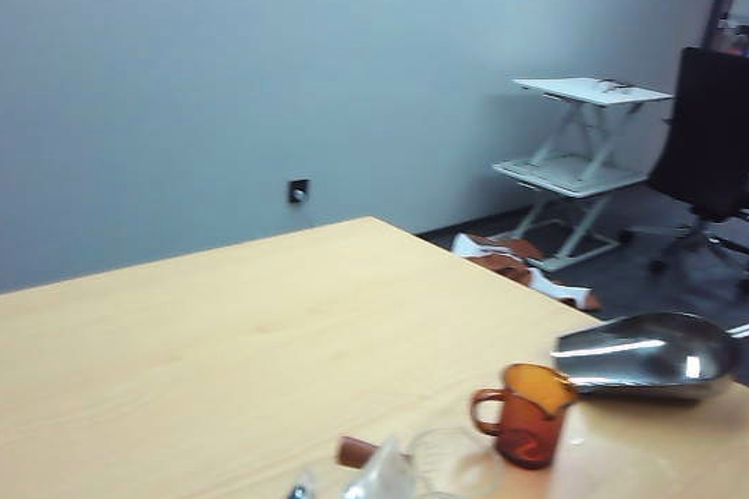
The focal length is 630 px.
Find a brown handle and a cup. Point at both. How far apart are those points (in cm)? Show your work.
Brown handle: at (485, 395), depth ≈ 48.3 cm
Cup: at (536, 395), depth ≈ 47.7 cm
Difference in the image plane ≈ 3.8 cm
Depth difference = 48.3 - 47.7 = 0.6 cm
Distance = √(difference in the image plane² + depth difference²) = √(3.8² + 0.6²) = 3.8 cm
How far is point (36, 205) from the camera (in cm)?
166.5
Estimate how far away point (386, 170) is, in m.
2.540
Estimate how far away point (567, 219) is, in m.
3.225
